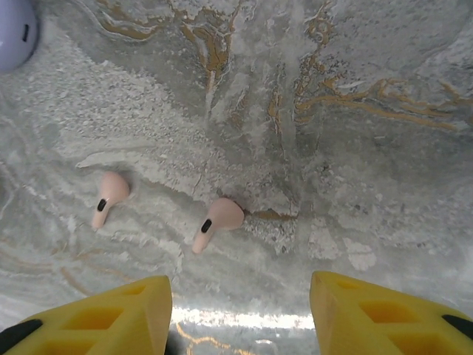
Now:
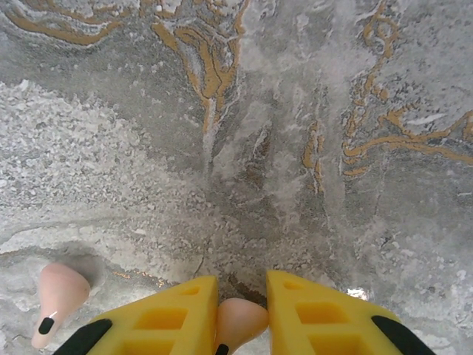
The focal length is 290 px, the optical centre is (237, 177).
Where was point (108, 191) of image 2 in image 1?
[146, 129]
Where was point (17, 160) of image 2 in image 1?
[95, 108]
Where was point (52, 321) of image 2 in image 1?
[105, 201]
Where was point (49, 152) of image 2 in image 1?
[114, 104]
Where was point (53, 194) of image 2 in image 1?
[114, 130]
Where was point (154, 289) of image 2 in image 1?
[169, 196]
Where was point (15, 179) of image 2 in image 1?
[93, 120]
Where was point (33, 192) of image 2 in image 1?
[102, 128]
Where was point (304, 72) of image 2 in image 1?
[270, 54]
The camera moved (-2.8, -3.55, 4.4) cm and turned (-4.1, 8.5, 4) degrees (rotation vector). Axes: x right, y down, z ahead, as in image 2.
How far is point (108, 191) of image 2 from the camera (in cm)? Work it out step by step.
Match in image 1: (146, 129)
Lens distortion: small
With the camera's turn undone = (146, 129) rotated by (4.1, -8.5, -4) degrees = (90, 112)
Disparity in y = 112 - 191 = -79 px
Pixels from centre = 112 - 177 = -65 px
Depth = (focal length * move down - pixels from centre * move ahead) / disparity = (290 * (-3.55) - (-65) * 4.4) / (-79) = (-1029.5 - (-286)) / (-79) = -743.5 / (-79) = 9.4 cm
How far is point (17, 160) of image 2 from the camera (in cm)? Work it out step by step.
Match in image 1: (95, 108)
Lens distortion: small
With the camera's turn undone = (95, 108) rotated by (4.1, -8.5, -4) degrees = (27, 91)
Disparity in y = 91 - 160 = -69 px
Pixels from centre = 91 - 177 = -86 px
Depth = (focal length * move down - pixels from centre * move ahead) / disparity = (290 * (-3.55) - (-86) * 4.4) / (-69) = (-1029.5 - (-378.4)) / (-69) = -651.1 / (-69) = 9.4 cm
